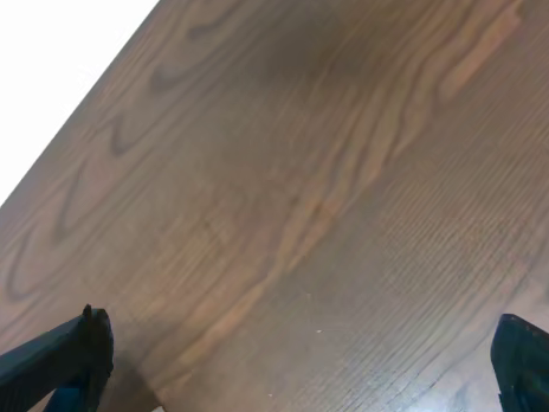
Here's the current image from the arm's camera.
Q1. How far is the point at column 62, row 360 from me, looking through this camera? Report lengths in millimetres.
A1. The point at column 62, row 360 sits about 80 millimetres away.

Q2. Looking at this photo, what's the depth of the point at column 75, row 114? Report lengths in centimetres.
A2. Close to 51.2 centimetres.

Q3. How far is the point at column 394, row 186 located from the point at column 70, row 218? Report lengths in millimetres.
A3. Straight line: 396 millimetres.

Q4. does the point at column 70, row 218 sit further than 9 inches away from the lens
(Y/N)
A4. Y

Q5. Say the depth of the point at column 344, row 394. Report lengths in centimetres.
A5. Its depth is about 35.6 centimetres.

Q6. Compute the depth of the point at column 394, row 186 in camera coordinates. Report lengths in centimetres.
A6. Around 35.7 centimetres.

